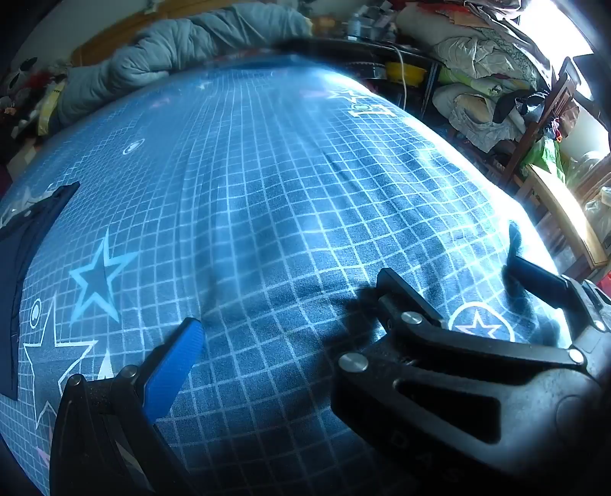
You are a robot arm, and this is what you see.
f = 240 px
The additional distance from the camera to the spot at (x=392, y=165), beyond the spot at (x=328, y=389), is 92 millimeters.
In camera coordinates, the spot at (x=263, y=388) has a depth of 91 millimeters.
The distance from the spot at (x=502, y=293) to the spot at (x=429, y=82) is 1670 millimeters.
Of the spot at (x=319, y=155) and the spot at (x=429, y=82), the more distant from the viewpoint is the spot at (x=429, y=82).
